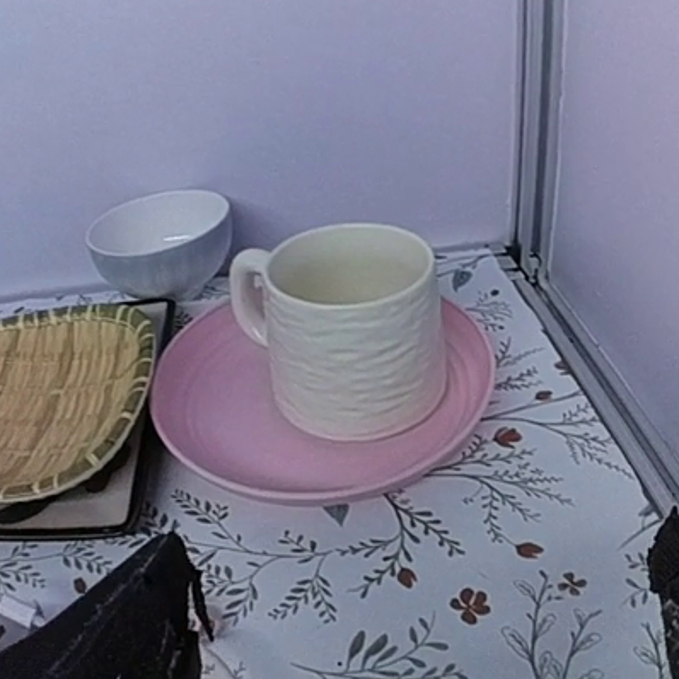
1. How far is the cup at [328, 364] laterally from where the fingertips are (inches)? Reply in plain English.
Measured sideways from the fingers, the position of the cup at [328, 364] is 1.6 inches left.
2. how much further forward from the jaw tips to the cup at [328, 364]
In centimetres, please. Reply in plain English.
Along the tool axis, the cup at [328, 364] sits beyond the tool tip by 16.5 centimetres.
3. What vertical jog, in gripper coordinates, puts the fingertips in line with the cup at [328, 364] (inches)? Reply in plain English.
The up/down offset of the cup at [328, 364] from the tool axis, in the gripper's frame, is 2.7 inches down.
